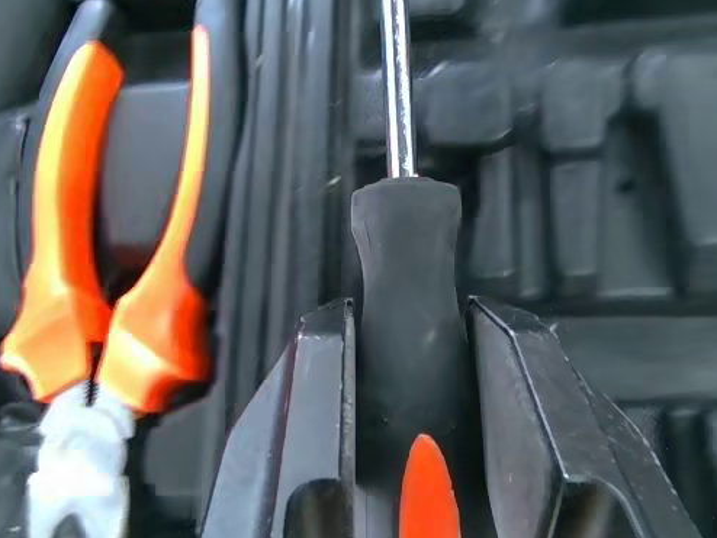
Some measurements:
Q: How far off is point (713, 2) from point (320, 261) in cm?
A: 9.8 centimeters
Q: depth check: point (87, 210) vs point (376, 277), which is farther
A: point (87, 210)
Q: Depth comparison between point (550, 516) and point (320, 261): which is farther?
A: point (320, 261)
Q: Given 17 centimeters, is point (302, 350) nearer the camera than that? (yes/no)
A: yes
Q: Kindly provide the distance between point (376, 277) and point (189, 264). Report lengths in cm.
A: 4.6 centimeters
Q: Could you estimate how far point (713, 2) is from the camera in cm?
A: 11.8 centimeters
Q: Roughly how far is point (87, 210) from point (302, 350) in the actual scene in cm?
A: 7.5 centimeters
